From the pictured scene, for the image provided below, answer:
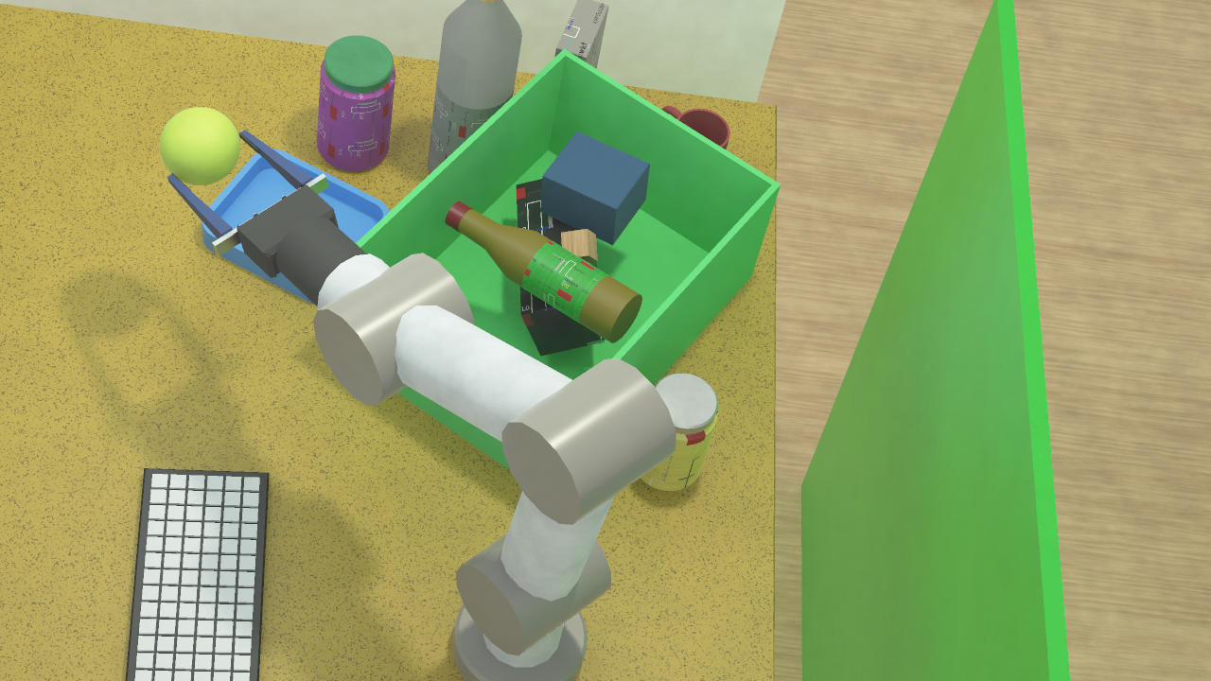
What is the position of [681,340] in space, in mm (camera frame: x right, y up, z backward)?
(85, -1, -2496)

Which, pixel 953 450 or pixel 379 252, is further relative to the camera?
pixel 953 450

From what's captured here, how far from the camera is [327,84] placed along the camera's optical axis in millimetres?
2518

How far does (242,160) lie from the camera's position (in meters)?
2.609

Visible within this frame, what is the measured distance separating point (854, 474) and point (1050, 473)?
88.1cm

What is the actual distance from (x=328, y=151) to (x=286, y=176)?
1.194ft

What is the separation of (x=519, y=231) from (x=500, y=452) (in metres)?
0.239

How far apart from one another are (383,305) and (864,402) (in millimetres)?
1202

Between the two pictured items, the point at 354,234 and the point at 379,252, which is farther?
the point at 354,234

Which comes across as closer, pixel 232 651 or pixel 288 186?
pixel 232 651

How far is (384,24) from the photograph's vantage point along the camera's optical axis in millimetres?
2952

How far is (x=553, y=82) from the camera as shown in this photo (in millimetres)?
2564

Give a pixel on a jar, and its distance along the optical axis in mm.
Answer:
[691, 428], 2324 mm

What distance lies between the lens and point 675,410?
7.649 ft

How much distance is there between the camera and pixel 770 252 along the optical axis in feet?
8.659

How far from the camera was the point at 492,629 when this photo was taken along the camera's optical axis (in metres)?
2.163

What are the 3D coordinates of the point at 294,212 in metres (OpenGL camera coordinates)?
(-0.304, 0.125, -2.178)

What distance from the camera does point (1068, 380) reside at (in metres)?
3.700

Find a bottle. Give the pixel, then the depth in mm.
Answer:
(552, 273), 2364 mm
